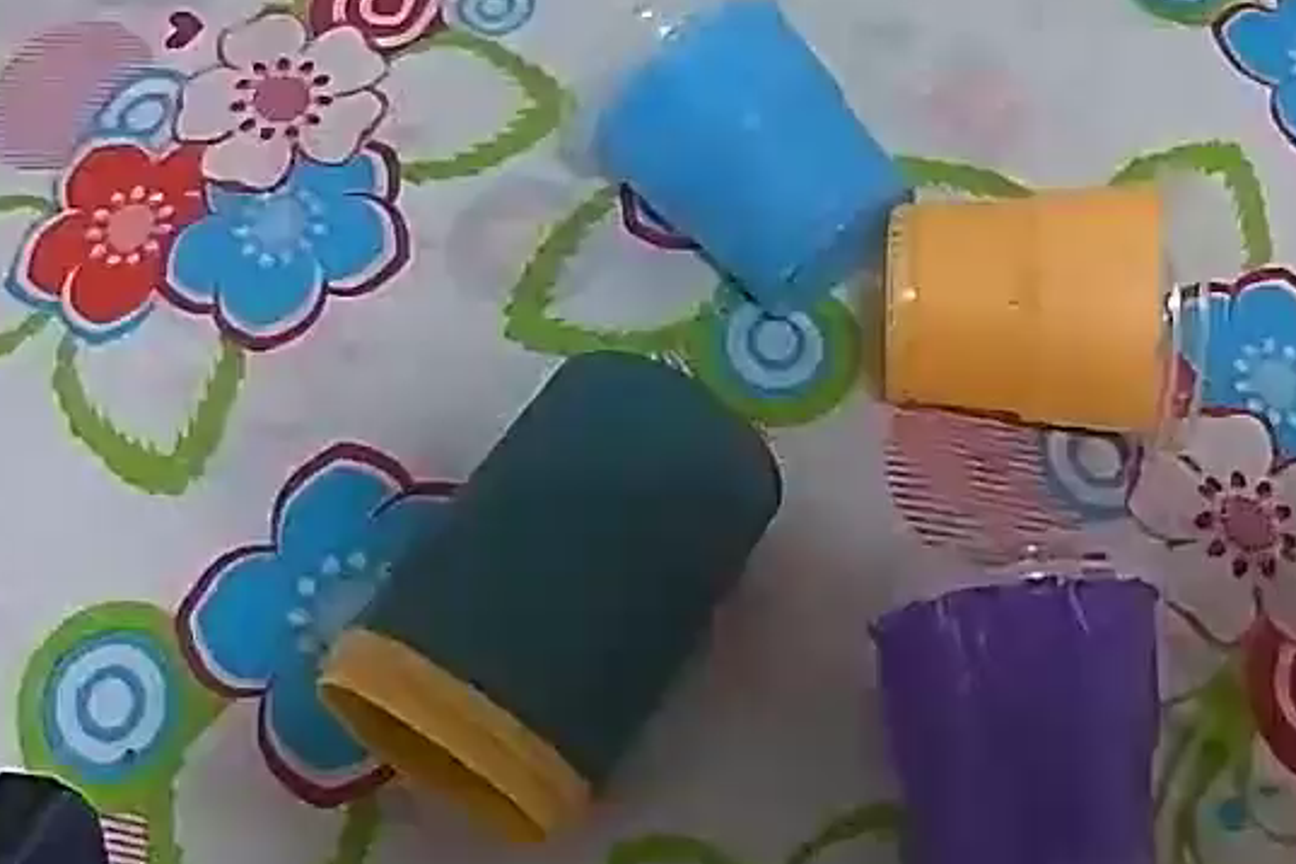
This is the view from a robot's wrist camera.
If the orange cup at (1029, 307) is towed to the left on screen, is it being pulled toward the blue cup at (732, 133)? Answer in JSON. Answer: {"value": "yes"}
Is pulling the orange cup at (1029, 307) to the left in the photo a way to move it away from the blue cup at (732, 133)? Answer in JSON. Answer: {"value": "no"}
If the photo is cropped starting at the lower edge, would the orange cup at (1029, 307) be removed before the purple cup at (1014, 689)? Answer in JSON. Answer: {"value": "no"}
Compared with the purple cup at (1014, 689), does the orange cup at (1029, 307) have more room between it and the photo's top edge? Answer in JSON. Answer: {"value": "no"}
